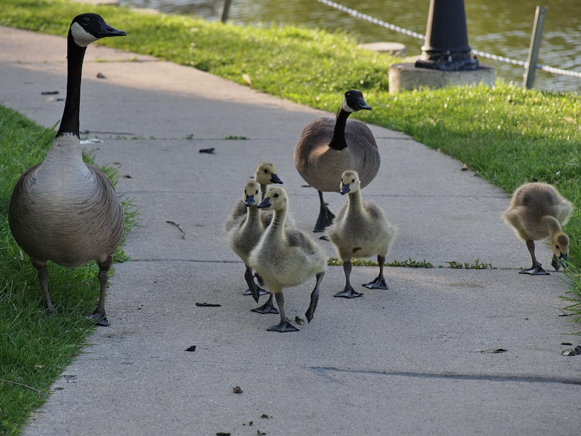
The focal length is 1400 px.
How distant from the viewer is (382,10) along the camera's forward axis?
37.2 meters

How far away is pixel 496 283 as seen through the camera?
31.6ft

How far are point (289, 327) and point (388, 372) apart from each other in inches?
45.7

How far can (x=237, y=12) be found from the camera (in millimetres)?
40812

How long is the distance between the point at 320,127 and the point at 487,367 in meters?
5.02

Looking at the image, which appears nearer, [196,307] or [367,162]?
[196,307]

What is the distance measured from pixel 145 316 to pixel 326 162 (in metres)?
2.94

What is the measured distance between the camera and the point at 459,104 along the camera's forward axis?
18.2 meters

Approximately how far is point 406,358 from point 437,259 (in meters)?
2.91

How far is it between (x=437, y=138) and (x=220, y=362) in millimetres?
9021

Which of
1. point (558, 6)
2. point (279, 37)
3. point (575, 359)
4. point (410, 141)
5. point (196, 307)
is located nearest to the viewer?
point (575, 359)

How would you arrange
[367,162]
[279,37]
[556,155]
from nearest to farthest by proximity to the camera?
[367,162]
[556,155]
[279,37]

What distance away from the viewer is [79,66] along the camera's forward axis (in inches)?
324

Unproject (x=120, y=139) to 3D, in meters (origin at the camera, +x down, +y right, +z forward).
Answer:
(-0.93, -2.01, 16.61)

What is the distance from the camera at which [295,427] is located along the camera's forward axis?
6.40 m

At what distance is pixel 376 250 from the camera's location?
953 centimetres

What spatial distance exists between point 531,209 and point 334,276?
1.49 m

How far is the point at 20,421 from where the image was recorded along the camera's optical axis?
6.34m

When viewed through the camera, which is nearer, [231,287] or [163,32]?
[231,287]

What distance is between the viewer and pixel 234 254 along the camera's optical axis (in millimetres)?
10852

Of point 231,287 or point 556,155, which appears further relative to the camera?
point 556,155

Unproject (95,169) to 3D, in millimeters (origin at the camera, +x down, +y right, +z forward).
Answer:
(-300, -1199, 8625)

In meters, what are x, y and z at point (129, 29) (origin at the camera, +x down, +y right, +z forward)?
(-3.82, -3.26, 28.39)
